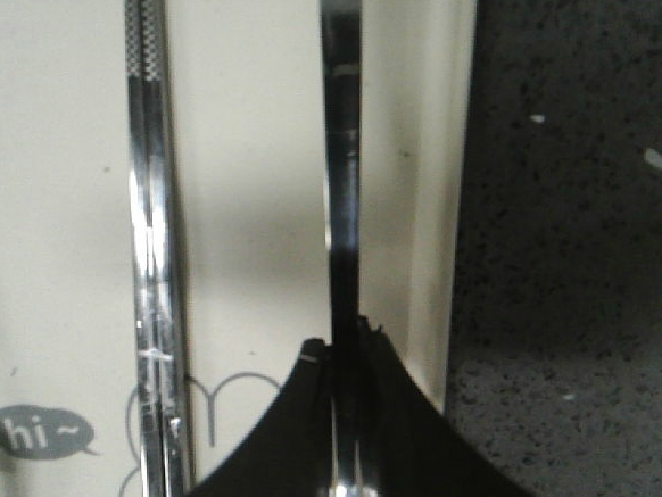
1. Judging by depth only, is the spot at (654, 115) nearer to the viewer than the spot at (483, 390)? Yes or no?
Yes.
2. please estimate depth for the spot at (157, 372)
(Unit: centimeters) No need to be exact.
16
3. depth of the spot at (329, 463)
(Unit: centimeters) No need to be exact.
7
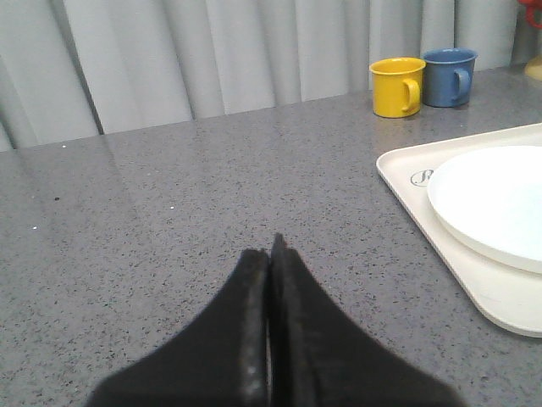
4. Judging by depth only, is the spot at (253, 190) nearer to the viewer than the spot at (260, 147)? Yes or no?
Yes.
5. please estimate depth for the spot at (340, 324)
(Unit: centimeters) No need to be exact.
8
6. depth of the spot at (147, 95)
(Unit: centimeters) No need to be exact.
68
